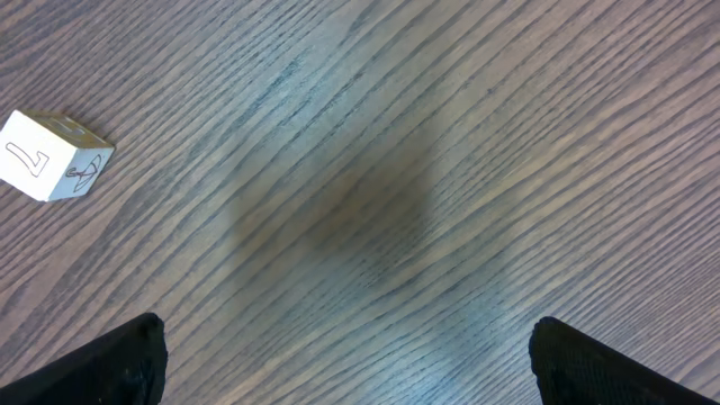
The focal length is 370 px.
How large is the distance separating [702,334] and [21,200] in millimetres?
398

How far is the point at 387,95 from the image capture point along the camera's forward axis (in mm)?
192

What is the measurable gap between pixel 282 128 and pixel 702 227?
0.810 ft

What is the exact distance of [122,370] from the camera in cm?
7.8

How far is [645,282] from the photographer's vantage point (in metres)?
0.215

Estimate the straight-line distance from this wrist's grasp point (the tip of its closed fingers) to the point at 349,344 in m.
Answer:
0.127

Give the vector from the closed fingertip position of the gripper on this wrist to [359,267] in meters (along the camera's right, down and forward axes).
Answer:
(0.002, 0.002, 0.110)

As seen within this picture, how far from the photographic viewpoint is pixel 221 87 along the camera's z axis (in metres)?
0.187

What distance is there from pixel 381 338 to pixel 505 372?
80mm

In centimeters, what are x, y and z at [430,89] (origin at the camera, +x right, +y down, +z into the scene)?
(3.9, -5.9, 19.2)

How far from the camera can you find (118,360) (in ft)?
0.249

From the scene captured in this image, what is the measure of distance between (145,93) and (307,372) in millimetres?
177

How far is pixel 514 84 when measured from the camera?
0.194 meters

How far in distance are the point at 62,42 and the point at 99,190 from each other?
7.6 cm

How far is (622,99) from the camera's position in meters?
0.198

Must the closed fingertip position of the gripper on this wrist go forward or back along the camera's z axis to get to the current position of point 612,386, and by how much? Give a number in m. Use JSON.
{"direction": "back", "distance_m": 0.029}

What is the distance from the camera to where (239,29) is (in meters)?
0.184

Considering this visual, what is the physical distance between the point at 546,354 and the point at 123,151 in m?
0.207

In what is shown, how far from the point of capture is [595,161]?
20.2 centimetres

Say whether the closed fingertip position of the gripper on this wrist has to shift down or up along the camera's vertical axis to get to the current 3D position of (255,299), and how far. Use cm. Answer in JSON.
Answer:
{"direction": "down", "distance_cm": 2.1}

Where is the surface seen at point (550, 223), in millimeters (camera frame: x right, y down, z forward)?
(110, 13, 207)

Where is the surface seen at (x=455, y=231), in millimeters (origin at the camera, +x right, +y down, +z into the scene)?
(55, 17, 205)

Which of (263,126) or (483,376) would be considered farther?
(483,376)

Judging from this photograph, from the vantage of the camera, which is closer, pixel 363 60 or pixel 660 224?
pixel 363 60
